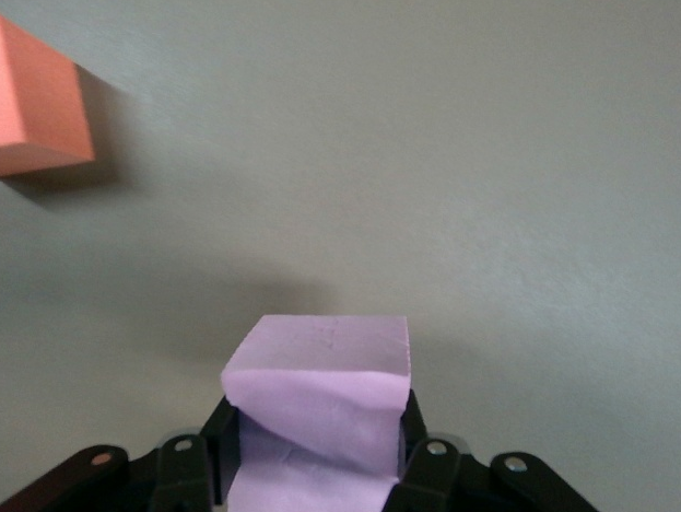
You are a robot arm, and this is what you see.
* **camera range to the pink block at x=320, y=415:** 0.137 metres.
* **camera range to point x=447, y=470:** 0.104 metres.
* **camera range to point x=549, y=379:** 0.273 metres.
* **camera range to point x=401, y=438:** 0.131 metres.
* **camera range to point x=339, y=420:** 0.137 metres.
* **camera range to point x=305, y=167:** 0.260 metres.
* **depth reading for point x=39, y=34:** 0.253 metres.
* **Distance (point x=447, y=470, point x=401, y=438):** 0.029 metres.
